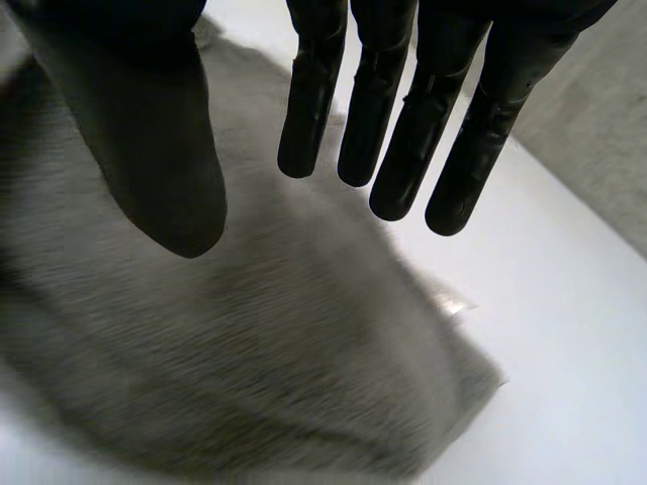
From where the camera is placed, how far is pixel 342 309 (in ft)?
0.745

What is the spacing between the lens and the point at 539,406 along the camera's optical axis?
0.255m

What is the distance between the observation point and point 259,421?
172 mm

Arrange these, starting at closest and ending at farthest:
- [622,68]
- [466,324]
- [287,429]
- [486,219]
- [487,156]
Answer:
[487,156] → [287,429] → [466,324] → [486,219] → [622,68]

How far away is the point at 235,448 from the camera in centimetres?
16.2

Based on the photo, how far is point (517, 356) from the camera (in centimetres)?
27.9

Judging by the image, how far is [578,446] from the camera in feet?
0.810

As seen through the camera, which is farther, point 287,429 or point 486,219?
point 486,219

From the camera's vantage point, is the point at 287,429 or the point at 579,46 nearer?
the point at 287,429

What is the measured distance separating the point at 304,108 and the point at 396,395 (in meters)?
0.152

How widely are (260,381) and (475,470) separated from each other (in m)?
0.121

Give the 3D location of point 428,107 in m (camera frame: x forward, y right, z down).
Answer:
(0.124, 0.034, -0.041)

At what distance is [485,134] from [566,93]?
649 millimetres

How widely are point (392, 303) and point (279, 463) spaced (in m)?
0.118

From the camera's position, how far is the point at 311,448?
6.86 inches

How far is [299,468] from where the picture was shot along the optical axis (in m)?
0.166

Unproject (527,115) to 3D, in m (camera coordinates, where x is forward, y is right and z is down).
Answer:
(0.673, 0.352, -0.210)

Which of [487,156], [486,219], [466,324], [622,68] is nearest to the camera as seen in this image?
[487,156]

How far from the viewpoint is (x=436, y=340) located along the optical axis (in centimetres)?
25.1

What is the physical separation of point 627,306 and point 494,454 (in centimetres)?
32.5

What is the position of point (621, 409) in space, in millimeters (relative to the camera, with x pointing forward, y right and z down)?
(293, 224, 127)

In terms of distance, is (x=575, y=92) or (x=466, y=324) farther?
(x=575, y=92)

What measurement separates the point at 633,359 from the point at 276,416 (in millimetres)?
349
